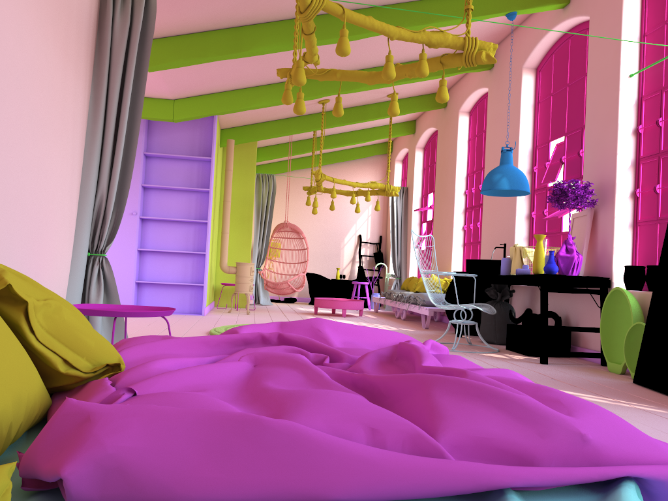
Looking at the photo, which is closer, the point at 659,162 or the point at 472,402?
the point at 472,402

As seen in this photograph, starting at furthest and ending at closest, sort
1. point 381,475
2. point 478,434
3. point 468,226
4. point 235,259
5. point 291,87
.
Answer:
point 235,259, point 468,226, point 291,87, point 478,434, point 381,475

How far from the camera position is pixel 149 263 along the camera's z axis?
8.65 m

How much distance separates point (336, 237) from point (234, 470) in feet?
43.6

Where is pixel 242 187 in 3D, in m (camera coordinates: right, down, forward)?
(-1.71, -1.30, 10.81)

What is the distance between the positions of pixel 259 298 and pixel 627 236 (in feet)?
25.7

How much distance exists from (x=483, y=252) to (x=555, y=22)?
3.18 meters

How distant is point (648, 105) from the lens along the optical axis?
17.5 feet

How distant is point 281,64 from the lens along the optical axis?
7.24 m

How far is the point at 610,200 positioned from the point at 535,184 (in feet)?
6.37

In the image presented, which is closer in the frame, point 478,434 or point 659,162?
point 478,434

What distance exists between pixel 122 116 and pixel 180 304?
5076mm

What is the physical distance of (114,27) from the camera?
4034 millimetres

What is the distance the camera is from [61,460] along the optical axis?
1034mm

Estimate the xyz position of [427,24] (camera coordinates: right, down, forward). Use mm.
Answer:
(998, -2480, 6164)

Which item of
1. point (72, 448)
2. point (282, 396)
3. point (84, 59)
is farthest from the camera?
point (84, 59)

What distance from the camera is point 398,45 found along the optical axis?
7439 mm

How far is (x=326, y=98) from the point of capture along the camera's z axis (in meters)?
9.24

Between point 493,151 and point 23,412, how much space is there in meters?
7.74

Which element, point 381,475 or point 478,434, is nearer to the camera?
point 381,475

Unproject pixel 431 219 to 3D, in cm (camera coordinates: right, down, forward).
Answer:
(209, -81, 1237)

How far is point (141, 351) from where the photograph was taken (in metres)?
1.97

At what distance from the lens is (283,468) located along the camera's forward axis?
1112 millimetres
